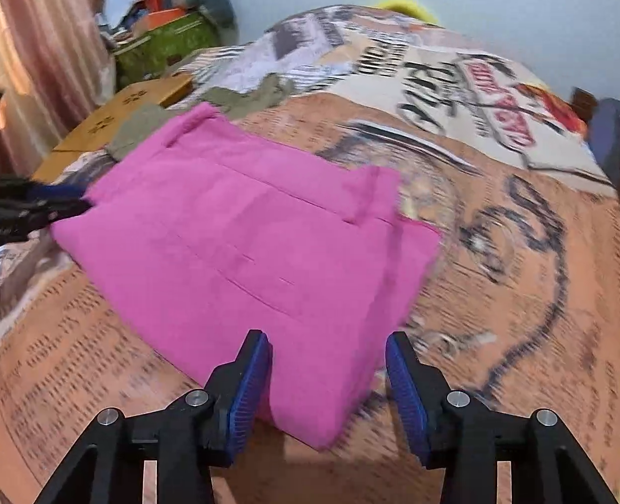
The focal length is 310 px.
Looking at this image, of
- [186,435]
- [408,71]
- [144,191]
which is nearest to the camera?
[186,435]

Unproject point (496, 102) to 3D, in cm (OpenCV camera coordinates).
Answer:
(24.4, -20.2, 32.1)

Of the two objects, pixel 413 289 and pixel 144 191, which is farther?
pixel 144 191

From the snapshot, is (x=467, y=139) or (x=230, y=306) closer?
(x=230, y=306)

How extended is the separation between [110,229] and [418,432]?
19.4 cm

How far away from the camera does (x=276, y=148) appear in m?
0.226

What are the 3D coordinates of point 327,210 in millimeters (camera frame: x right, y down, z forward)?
(10, -24, 179)

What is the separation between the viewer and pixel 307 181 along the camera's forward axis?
0.643 feet

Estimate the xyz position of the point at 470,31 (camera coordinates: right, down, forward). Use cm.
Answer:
(67.7, -97.2, 94.8)

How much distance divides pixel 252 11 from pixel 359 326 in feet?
5.795

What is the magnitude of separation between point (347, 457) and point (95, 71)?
1.963 metres

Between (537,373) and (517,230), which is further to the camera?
(517,230)

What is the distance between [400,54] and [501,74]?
7.46 inches

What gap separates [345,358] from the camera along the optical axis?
0.123m

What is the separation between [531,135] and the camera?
28.0 centimetres

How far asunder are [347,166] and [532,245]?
159mm

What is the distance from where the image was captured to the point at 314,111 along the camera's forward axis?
0.909 ft

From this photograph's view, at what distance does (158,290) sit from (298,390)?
0.086 metres

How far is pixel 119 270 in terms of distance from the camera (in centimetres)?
14.9

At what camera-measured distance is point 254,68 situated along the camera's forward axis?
1.754 feet

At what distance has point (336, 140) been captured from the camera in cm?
25.0

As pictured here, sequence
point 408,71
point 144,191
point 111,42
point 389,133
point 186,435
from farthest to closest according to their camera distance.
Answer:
1. point 111,42
2. point 408,71
3. point 389,133
4. point 144,191
5. point 186,435

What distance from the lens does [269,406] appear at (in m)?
0.108
